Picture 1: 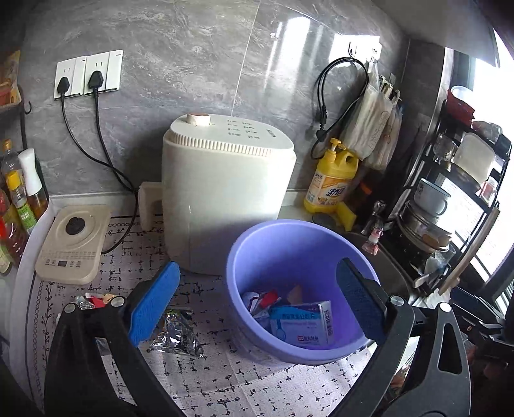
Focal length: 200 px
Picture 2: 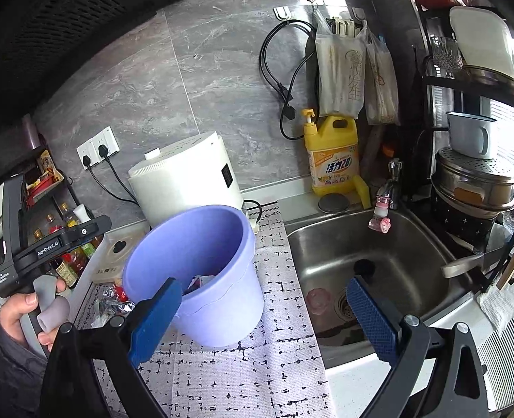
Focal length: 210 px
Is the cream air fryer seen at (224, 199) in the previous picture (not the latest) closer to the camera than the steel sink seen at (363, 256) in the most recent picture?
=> Yes.
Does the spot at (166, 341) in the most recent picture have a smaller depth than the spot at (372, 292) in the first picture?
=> No.
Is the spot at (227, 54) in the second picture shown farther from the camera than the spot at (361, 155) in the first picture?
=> No.
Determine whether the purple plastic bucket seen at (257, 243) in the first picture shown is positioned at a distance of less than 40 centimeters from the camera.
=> Yes.
